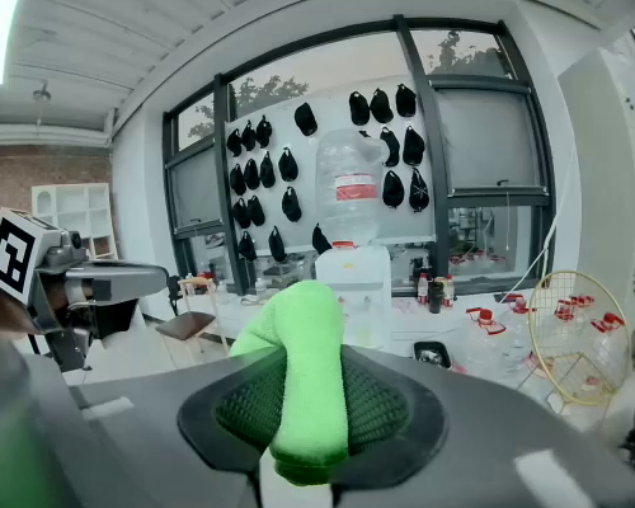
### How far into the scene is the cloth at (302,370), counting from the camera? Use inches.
The depth is 3.5 in.

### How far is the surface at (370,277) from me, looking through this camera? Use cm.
About 72.1 cm.

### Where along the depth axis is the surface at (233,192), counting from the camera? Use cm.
The depth is 156.5 cm.

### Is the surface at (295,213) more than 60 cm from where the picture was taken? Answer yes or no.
yes

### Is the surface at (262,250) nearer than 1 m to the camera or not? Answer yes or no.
no

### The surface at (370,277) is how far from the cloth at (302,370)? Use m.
About 0.666 m.

